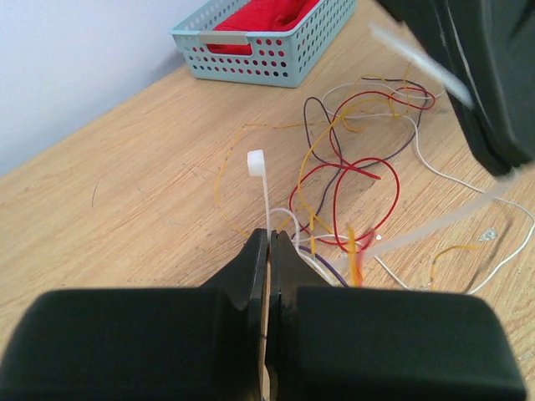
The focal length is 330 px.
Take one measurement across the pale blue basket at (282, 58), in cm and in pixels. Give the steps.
Real span ≈ 23.5 cm
Opposite edges: (176, 43), (329, 43)
Apparent span = 329 − 176 = 153 px
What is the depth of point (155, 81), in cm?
61.6
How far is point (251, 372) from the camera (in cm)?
6.6
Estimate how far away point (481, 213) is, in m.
0.28
